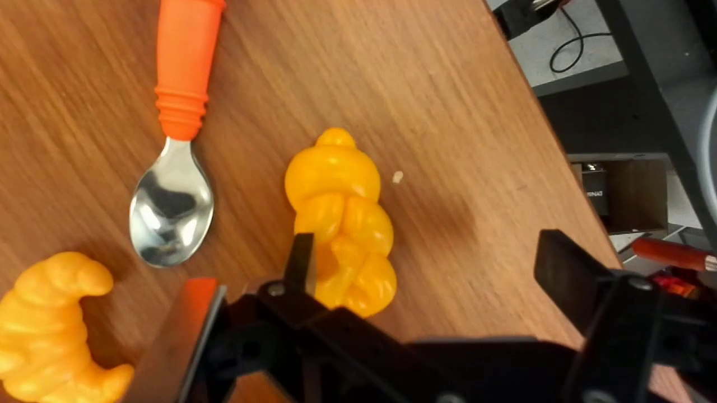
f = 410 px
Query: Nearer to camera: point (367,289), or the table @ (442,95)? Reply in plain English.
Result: That would be point (367,289).
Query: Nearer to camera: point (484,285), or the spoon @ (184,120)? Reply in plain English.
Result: That would be the spoon @ (184,120).
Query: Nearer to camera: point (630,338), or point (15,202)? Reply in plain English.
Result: That would be point (630,338).
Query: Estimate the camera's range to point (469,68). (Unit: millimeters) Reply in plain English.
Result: 186 millimeters.
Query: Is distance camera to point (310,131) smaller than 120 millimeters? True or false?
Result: False
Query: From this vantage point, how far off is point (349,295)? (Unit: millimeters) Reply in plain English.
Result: About 163 millimeters from the camera.
